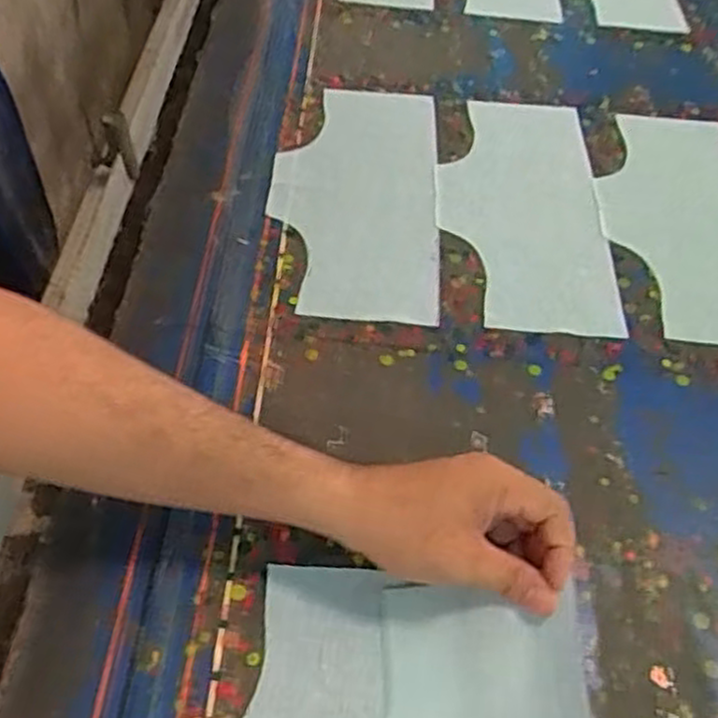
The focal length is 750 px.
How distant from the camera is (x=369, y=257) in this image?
635mm

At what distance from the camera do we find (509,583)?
41.9 cm

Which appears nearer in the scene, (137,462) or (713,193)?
(137,462)

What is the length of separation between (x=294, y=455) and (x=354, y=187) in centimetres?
34.5

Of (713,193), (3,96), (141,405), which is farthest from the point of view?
(3,96)

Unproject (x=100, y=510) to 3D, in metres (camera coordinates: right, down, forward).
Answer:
(-0.168, 0.099, 0.485)

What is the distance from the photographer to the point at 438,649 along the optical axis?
0.43 metres

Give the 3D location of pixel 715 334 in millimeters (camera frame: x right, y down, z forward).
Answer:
(292, -20, 612)

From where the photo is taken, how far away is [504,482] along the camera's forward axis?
0.42 metres

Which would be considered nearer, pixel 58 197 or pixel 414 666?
pixel 414 666

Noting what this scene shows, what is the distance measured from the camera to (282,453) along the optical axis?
0.41 meters

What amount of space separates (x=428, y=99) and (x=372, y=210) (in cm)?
18.4

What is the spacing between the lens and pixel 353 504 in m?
0.41

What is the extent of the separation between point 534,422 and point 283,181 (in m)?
0.32

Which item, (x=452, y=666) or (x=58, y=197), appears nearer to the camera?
(x=452, y=666)

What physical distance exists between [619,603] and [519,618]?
8.3cm

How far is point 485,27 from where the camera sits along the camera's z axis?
90.1 cm

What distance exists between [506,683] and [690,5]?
97.3 cm

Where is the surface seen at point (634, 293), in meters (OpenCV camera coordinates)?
(0.235, -0.056, 0.637)

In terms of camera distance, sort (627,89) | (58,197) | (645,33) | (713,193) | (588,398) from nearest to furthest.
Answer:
(588,398) → (713,193) → (627,89) → (645,33) → (58,197)

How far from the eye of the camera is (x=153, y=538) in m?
0.47

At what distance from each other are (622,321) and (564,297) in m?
0.05

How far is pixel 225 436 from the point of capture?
0.41 m
